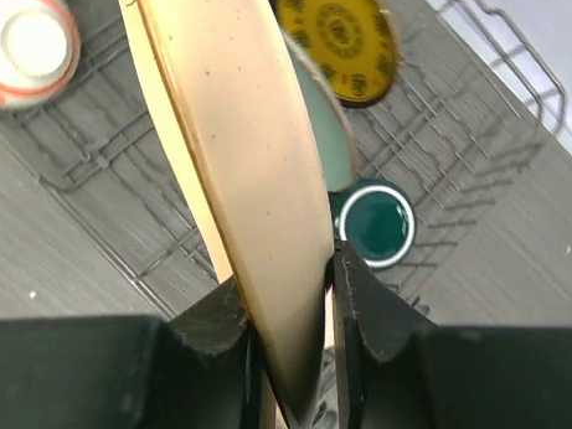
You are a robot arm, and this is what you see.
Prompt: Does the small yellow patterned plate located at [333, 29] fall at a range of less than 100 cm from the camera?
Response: Yes

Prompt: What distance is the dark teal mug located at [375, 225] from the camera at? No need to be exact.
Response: About 42 cm

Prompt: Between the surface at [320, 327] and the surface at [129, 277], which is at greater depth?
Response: The surface at [129, 277]

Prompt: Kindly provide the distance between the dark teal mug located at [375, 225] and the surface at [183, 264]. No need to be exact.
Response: About 18 cm

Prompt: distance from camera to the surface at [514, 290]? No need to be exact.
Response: About 54 cm

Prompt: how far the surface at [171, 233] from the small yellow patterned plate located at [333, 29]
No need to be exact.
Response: About 24 cm

